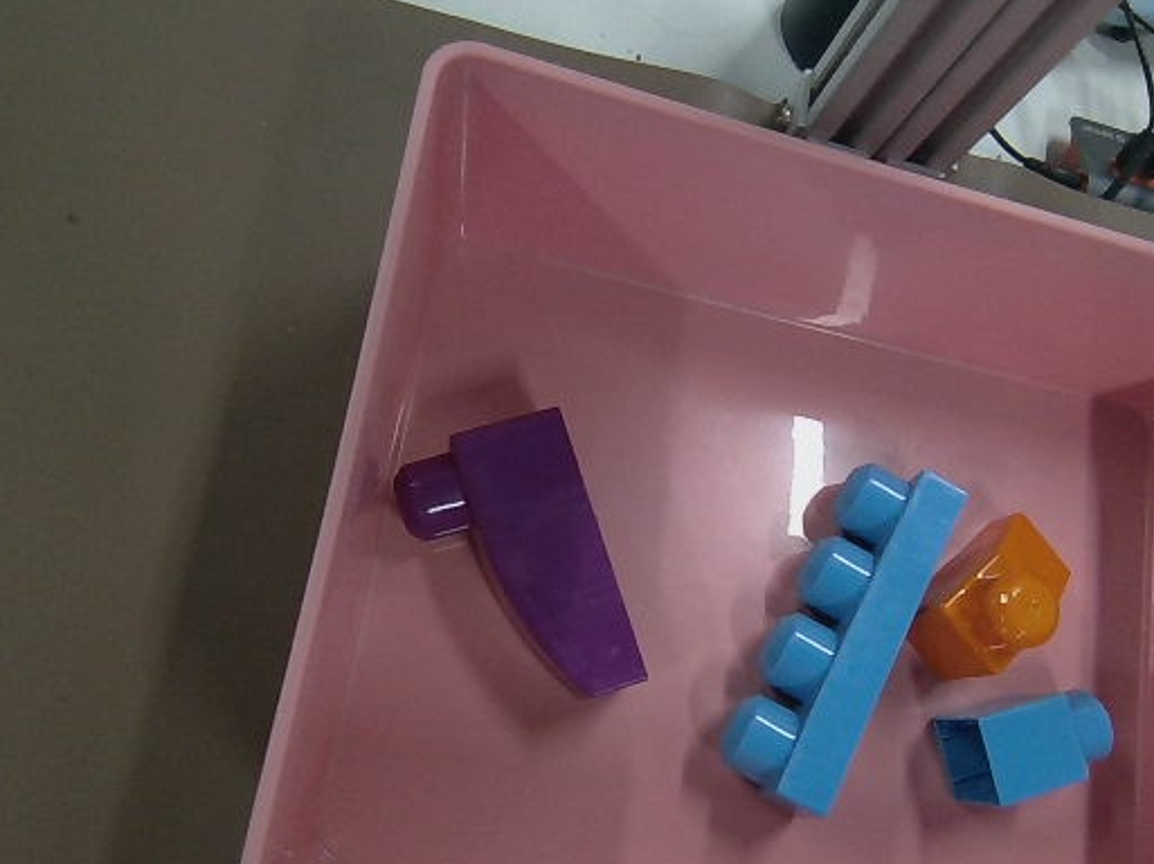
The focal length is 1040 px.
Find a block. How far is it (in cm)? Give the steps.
Position in the image: (828, 658)
Endpoints: (769, 793), (904, 481)
Size in pixels = sqrt((904 - 769)**2 + (793 - 481)**2) = 340 px
Real size ~ 12.0 cm
Distance from the camera = focal length * real size / size in pixels = 1040 * 12.0 / 340 = 36.7 cm
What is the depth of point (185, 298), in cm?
35.4
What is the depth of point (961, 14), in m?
0.328
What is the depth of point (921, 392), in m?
0.417
